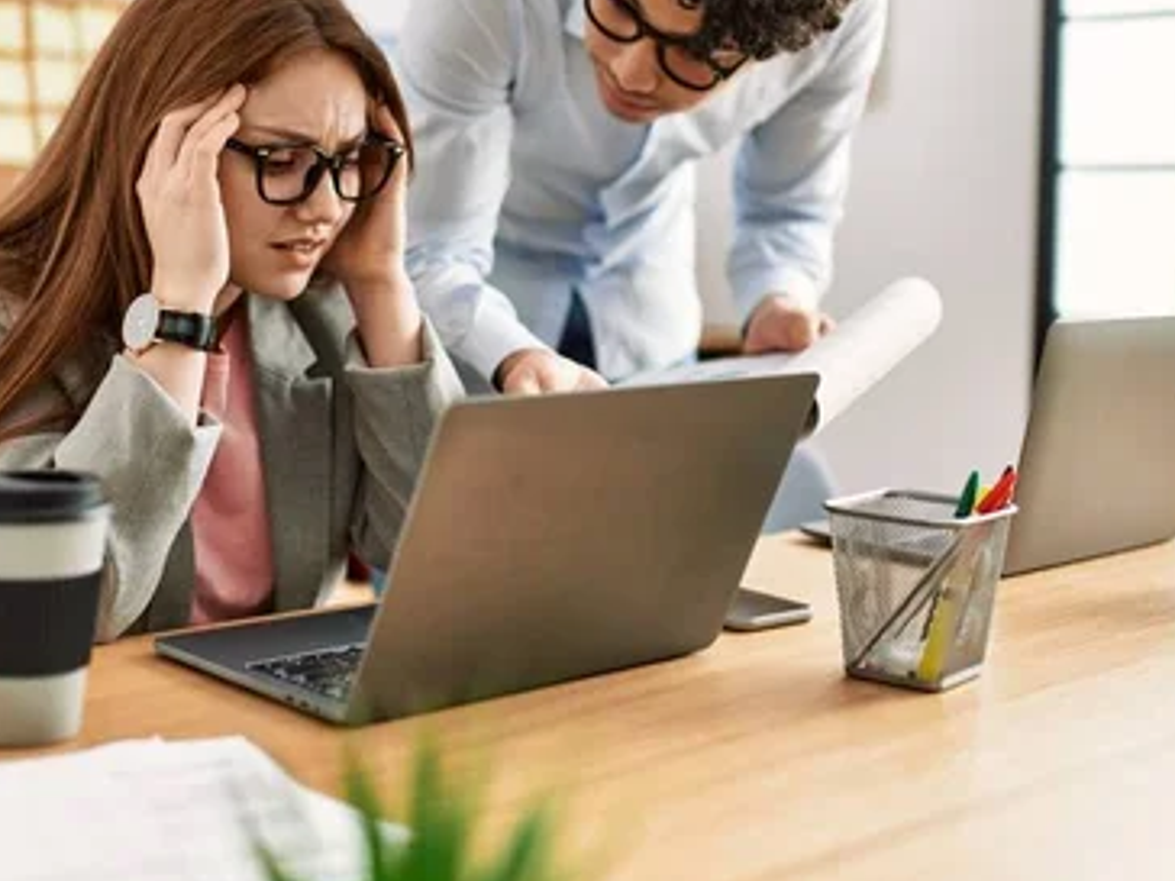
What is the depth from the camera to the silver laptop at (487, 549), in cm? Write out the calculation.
Opposite edges: (154, 644), (770, 511)
Physical size across the line of sight ≈ 38.0 cm
Size in the image = √((770 − 154)² + (644 − 511)²) = 630 px
Focal length ≈ 1810 px
Depth = focal length × physical size / size in the image = 1810 × 38.0 / 630 = 109.2 cm
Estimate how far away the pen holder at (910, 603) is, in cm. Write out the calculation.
Opposite edges: (920, 490), (920, 691)
Physical size across the line of sight ≈ 13.1 cm
Size in the image = 691 − 490 = 201 px
Depth = focal length × physical size / size in the image = 1810 × 13.1 / 201 = 118.0 cm
